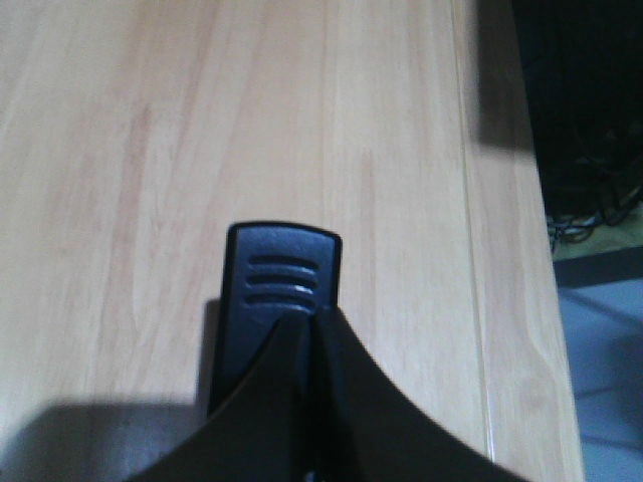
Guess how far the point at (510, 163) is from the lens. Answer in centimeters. approx. 26 cm
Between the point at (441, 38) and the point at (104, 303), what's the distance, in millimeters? approx. 233 mm
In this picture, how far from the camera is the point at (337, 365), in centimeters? approx. 9 cm
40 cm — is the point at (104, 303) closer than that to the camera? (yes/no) yes
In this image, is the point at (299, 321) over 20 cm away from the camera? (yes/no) no
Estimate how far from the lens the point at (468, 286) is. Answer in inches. approx. 9 in
